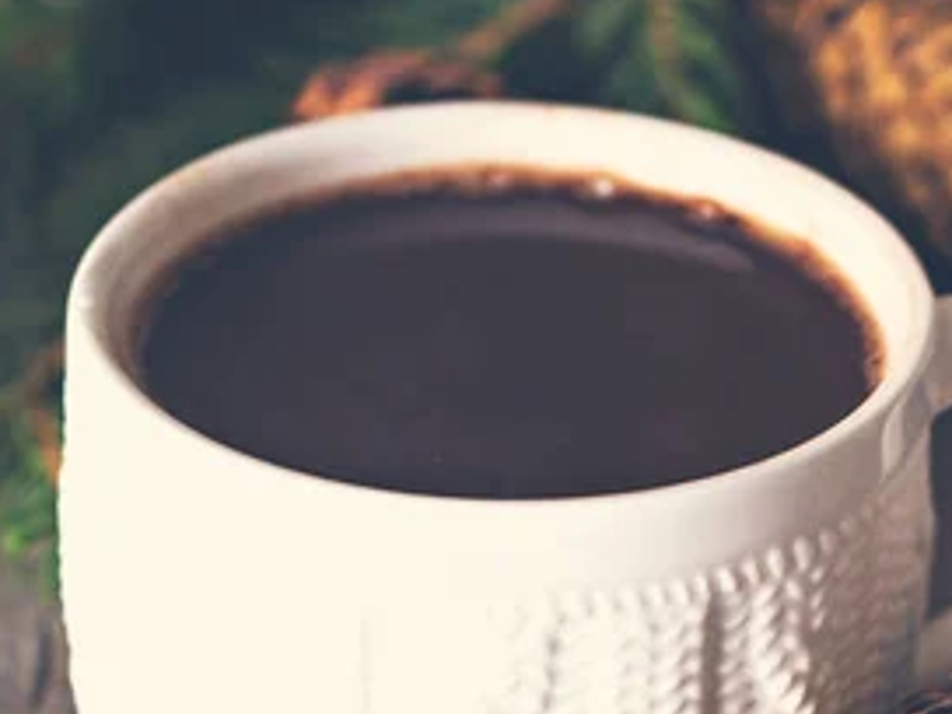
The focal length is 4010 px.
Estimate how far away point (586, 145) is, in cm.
48.3
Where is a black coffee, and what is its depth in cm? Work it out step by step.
Position in the image: (505, 341)
Edges: (148, 334), (869, 341)
Apparent size = √((869 − 148)² + (341 − 334)²) = 721 px
Actual size ≈ 8.1 cm
Depth = focal length × actual size ÷ apparent size = 4010 × 8.1 ÷ 721 = 45.0 cm
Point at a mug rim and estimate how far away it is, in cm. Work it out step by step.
Position in the image: (467, 155)
Edges: (82, 260), (929, 309)
Apparent size = √((929 − 82)² + (309 − 260)²) = 848 px
Actual size ≈ 9.8 cm
Depth = focal length × actual size ÷ apparent size = 4010 × 9.8 ÷ 848 = 46.3 cm
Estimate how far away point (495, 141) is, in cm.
48.4
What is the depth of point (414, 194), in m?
0.480
